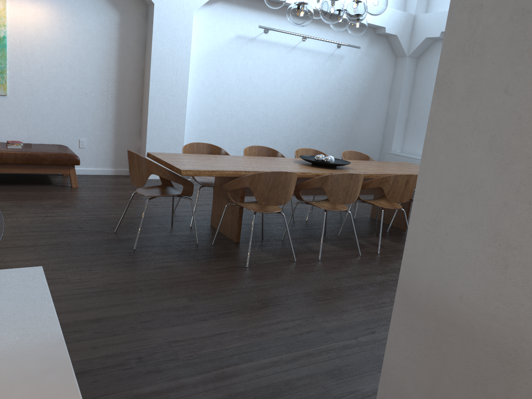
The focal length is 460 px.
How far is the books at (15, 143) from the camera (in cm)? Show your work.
Edges: (6, 142), (22, 142)
Physical size: about 21.6 cm
Apparent size = 22 - 6 = 16 px
Distance from the camera = focal length * physical size / apparent size = 460 * 21.6 / 16 = 621.0 cm
